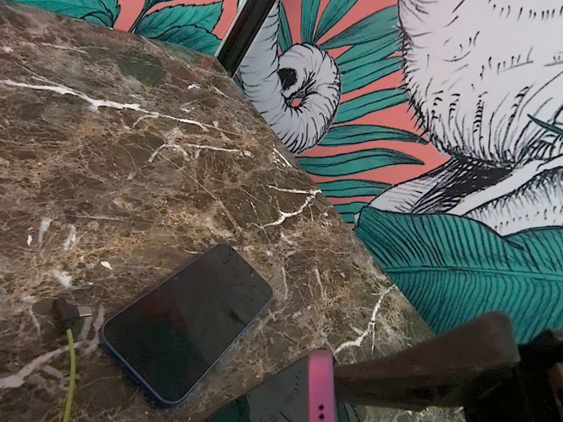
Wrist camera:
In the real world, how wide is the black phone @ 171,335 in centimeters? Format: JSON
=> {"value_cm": 7.0}
